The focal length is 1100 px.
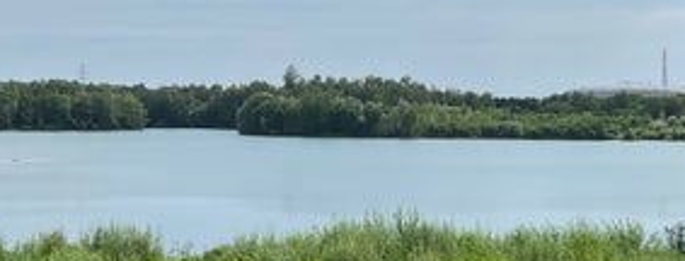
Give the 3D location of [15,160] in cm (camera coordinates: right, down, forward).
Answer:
(-1375, 124, 4717)

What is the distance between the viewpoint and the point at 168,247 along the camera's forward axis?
19.9 meters

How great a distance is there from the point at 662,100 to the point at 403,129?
54.5 ft

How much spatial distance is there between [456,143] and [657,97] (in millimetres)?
16181

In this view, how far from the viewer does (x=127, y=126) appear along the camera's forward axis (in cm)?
5487

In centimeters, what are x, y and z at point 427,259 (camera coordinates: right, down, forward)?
(131, 198, 1691)

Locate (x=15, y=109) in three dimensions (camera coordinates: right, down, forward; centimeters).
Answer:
(-1288, -84, 4404)

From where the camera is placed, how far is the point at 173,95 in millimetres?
56887

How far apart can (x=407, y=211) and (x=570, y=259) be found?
4.57m

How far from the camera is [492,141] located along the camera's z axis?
59486mm

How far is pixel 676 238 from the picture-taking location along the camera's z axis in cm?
1984

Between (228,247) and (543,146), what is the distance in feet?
128

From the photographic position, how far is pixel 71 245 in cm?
1932

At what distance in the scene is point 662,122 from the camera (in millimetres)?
46058

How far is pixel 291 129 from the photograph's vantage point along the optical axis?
2270 inches

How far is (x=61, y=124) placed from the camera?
5023cm
